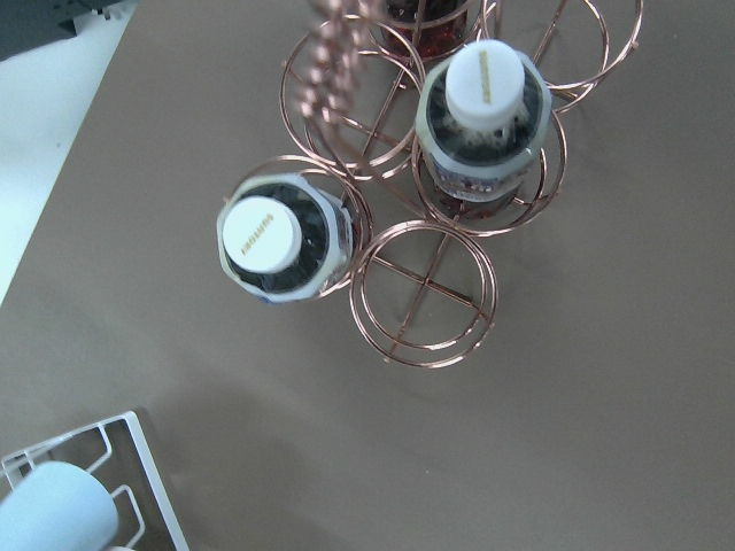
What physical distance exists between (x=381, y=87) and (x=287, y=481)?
1.038 feet

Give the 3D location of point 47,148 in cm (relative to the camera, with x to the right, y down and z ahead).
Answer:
(-30.6, -12.4, 50.9)

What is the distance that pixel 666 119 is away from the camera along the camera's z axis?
389mm

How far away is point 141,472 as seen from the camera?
1.421ft

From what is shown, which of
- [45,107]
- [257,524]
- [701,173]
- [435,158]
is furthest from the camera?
[45,107]

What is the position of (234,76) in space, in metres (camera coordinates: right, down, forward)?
(-0.105, -0.159, 0.420)

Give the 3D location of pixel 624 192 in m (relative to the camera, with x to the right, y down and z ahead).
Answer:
(0.188, -0.064, 0.393)

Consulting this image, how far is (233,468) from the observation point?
0.428m

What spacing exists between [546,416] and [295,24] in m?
0.356

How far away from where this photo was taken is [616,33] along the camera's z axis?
0.391 m

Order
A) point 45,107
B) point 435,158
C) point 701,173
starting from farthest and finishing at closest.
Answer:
1. point 45,107
2. point 701,173
3. point 435,158

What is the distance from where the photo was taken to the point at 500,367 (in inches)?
15.92

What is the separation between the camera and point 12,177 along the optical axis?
1.688 ft

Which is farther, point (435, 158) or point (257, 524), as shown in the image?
point (257, 524)

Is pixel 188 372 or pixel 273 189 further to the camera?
pixel 188 372

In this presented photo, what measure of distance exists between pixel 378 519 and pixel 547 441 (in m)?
0.143

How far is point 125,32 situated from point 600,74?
1.211ft

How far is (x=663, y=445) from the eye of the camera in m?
0.393

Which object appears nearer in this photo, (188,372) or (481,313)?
(481,313)

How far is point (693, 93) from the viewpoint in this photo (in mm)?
386

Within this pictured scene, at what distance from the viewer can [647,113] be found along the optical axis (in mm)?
390

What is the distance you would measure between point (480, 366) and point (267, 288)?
7.70 inches

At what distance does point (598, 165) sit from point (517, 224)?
2.92 inches
